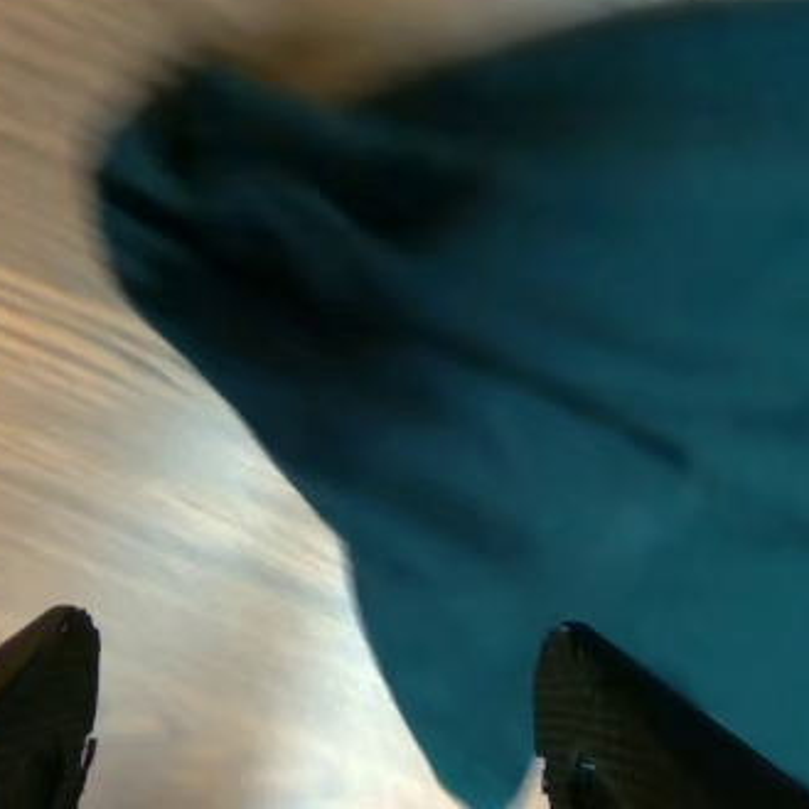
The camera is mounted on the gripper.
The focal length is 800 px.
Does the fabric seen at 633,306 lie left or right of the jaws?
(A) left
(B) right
B

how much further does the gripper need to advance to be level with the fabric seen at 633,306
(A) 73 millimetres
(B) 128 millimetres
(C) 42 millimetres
B

